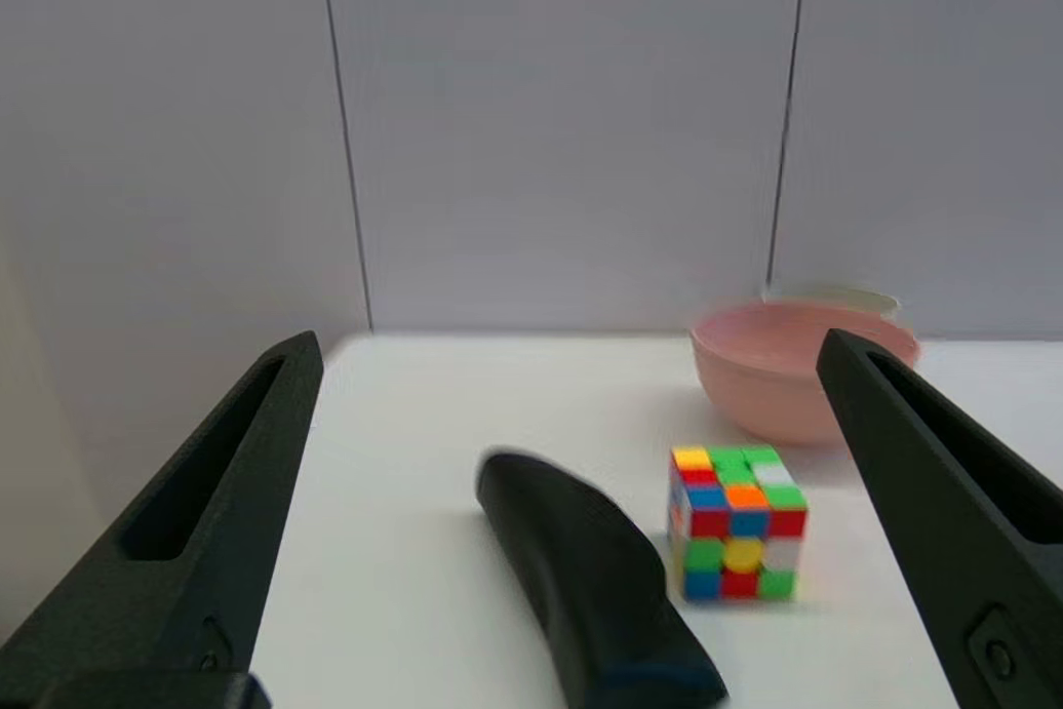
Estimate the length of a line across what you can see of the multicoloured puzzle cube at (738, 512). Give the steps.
Actual size ≈ 7.5 cm
Endpoints: (738, 447), (738, 598)
Apparent size = 598 - 447 = 151 px
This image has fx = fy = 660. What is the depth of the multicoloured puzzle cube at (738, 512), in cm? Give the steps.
Distance = focal length · actual size / apparent size = 660 · 7.5 / 151 = 32.8 cm
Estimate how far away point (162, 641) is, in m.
0.064
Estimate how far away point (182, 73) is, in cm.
60.8
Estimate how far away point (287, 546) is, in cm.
37.9
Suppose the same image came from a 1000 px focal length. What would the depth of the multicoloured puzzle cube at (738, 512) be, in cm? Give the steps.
Distance = focal length · actual size / apparent size = 1000 · 7.5 / 151 = 49.7 cm
